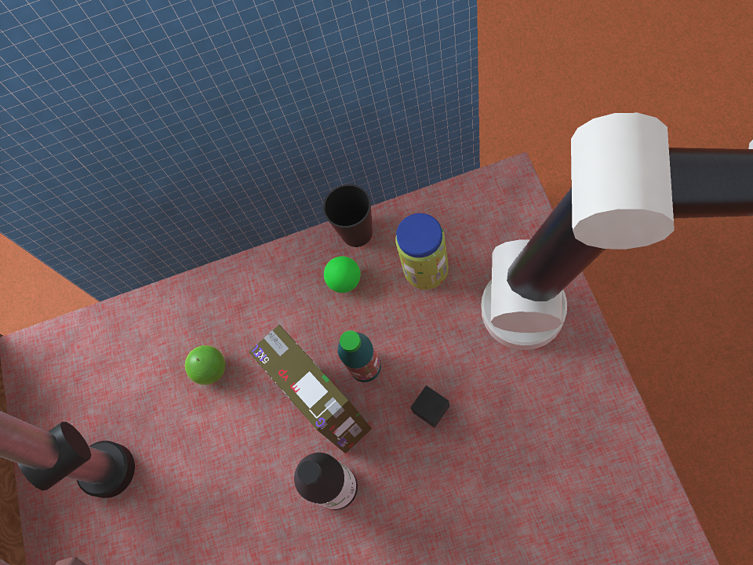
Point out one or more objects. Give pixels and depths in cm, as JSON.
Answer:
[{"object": "ball", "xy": [342, 274], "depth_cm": 125.1}, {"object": "bottle", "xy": [325, 481], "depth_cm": 102.9}]

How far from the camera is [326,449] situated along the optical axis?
3.973 feet

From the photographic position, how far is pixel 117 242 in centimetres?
172.4

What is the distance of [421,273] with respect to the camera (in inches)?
47.64

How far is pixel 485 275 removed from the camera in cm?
127.9

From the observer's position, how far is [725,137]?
2.111 metres

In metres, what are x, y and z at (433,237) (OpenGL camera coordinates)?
(0.087, 0.069, -1.152)

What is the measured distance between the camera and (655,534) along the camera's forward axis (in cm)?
110.2

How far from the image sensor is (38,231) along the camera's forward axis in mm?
1590

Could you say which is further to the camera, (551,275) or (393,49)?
(393,49)

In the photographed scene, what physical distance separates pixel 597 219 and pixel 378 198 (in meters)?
1.162

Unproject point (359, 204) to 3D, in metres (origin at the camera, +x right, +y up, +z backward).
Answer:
(-0.029, 0.134, -1.298)

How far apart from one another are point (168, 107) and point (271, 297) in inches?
15.61

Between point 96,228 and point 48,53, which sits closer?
point 48,53

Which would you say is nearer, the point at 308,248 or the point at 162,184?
the point at 308,248

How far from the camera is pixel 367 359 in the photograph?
1.143m

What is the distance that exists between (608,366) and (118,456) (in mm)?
797

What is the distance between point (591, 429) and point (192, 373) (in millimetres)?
640
